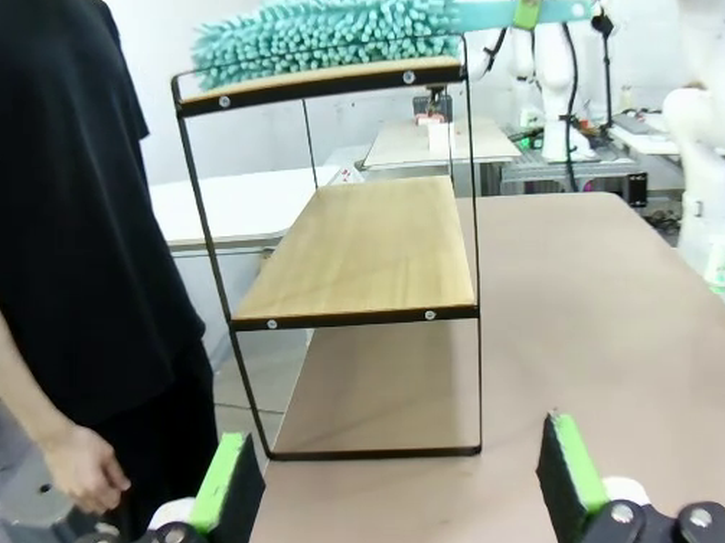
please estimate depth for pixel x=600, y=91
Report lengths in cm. 275
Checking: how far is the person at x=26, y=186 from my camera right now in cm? 48
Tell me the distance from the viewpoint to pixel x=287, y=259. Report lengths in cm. 52
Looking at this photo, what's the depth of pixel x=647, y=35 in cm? 297
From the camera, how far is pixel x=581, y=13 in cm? 41
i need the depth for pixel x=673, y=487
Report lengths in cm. 37
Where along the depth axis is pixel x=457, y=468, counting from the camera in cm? 44
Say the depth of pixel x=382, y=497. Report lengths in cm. 42
